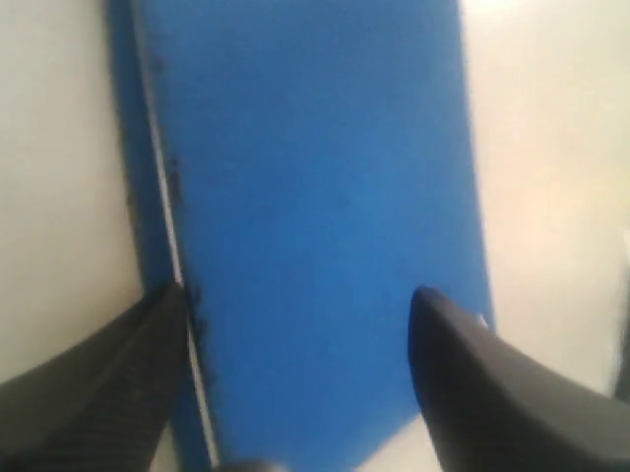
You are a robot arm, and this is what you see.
**Question:** Tell me how far it is between the spot at (121, 382) and the spot at (605, 67).
A: 0.492 metres
B: 0.855 metres
C: 0.283 metres
D: 1.485 metres
**Answer:** A

**Question:** I want to know how far the spot at (48, 455) is from the spot at (64, 191).
A: 0.047 metres
B: 0.027 metres
C: 0.081 metres
**Answer:** C

**Question:** Tell me the distance from the viewpoint to the spot at (605, 67).
A: 0.238 metres
B: 0.812 metres
C: 0.439 metres
**Answer:** C

**Question:** Nearer to camera: the spot at (83, 335), or the spot at (121, 382)?
A: the spot at (121, 382)
B: the spot at (83, 335)
**Answer:** A

**Question:** Tell me the distance between the camera and the spot at (48, 455).
A: 0.038 metres
B: 0.027 metres
C: 0.077 metres
D: 0.054 metres
**Answer:** D

**Question:** Work out whether the spot at (583, 53) or the spot at (64, 191) is the more distant one.
A: the spot at (583, 53)
B: the spot at (64, 191)
**Answer:** A

**Question:** Tell me how far into the scene the spot at (33, 382) sits, measured from the camera.
A: 0.139 metres
B: 0.035 metres
C: 0.070 metres
**Answer:** C

